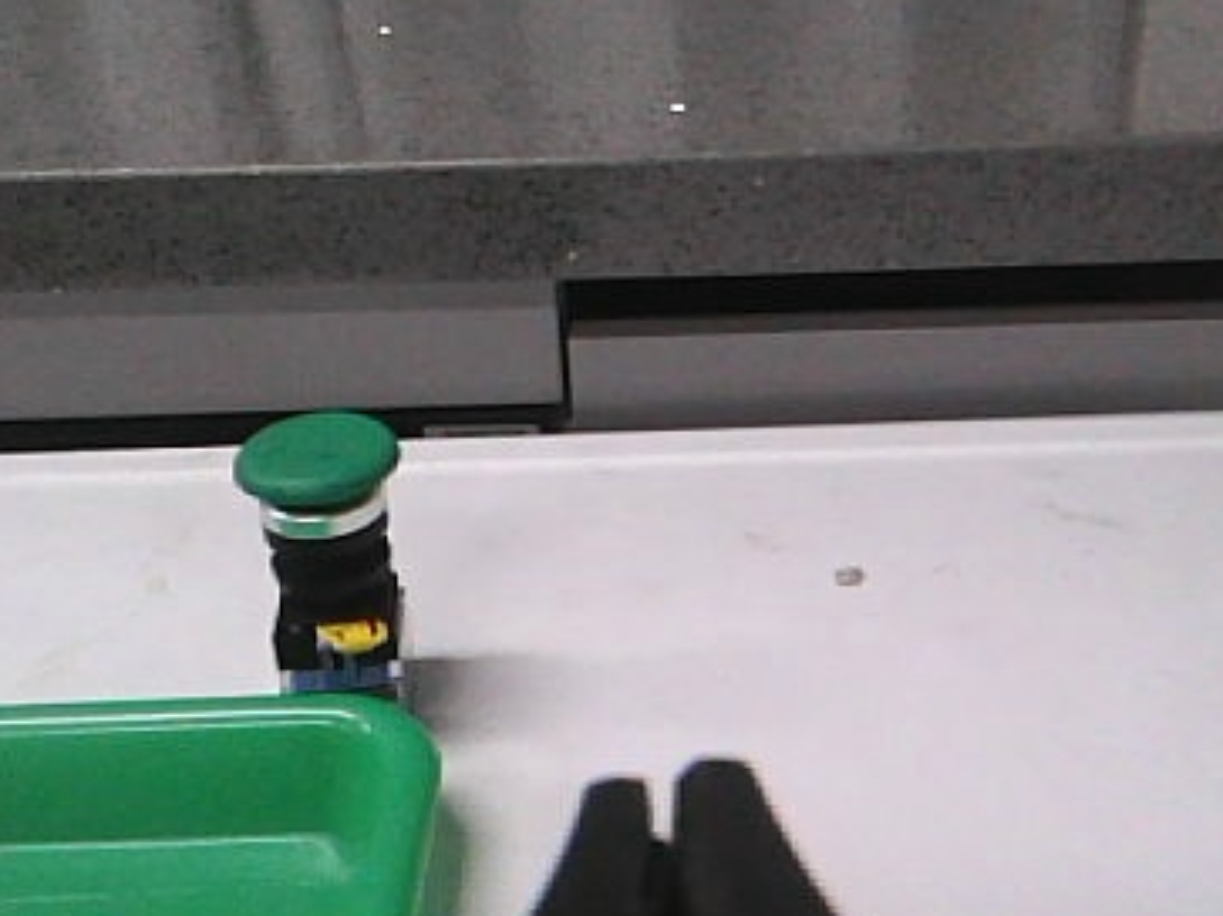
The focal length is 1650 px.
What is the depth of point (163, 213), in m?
0.52
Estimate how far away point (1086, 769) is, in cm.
40.0
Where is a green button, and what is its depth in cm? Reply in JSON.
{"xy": [315, 463], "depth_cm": 38.8}
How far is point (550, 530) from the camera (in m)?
0.51
